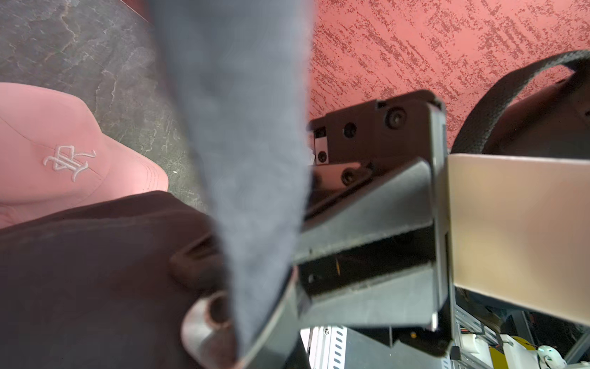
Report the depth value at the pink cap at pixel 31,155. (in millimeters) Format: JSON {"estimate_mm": 254}
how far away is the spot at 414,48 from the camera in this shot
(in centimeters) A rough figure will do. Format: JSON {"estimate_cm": 50}
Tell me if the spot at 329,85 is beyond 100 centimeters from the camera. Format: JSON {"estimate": false}
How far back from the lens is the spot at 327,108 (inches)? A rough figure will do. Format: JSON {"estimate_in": 25}
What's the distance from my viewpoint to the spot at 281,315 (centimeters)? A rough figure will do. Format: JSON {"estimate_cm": 6}
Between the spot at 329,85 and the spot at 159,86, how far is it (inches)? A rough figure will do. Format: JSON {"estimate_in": 15}
